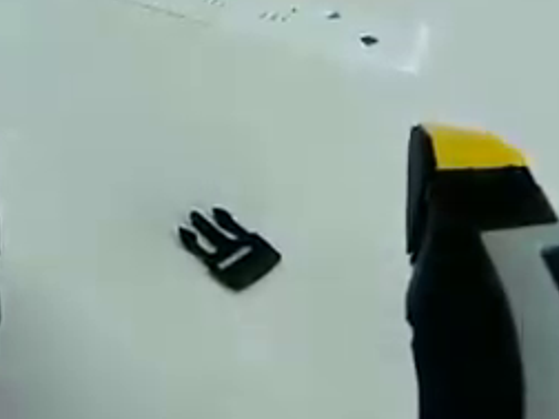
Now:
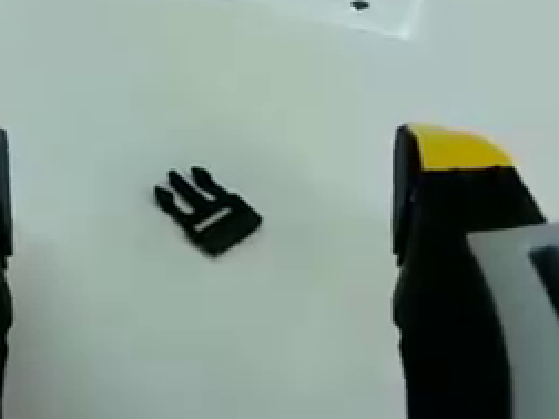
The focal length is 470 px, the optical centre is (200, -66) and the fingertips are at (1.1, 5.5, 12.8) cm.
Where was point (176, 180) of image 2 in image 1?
[198, 220]
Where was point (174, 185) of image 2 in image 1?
[196, 225]
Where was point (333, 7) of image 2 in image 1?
[343, 43]
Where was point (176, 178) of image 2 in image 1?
[198, 218]
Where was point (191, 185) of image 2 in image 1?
[213, 225]
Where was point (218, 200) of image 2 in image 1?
[239, 239]
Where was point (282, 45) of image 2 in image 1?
[294, 82]
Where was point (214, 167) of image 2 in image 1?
[231, 208]
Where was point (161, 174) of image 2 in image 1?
[183, 214]
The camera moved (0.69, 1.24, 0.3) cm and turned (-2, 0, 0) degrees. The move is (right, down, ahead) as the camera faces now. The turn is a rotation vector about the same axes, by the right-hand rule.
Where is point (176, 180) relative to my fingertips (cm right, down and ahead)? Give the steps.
In image 1: (198, 220)
Lens distortion: too large to triangulate
Depth by eye ~ 14.3 cm
Right of the camera ~ -0.8 cm
Down from the camera ~ 8.3 cm
From the fingertips = (right, down, depth) - fingertips = (-0.8, 8.3, 14.3) - (1.1, 5.5, 12.8) = (-1.9, 2.8, 1.5) cm
Is that point where the fingertips would close? no
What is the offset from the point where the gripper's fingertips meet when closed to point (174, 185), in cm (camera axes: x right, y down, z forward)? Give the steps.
In image 1: (196, 225)
Lens distortion: too large to triangulate
Depth by eye ~ 14.3 cm
Right of the camera ~ -0.9 cm
Down from the camera ~ 8.5 cm
From the fingertips = (right, down, depth) - fingertips = (-0.9, 8.5, 14.3) - (1.1, 5.5, 12.8) = (-2.0, 3.0, 1.5) cm
Is that point where the fingertips would close? no
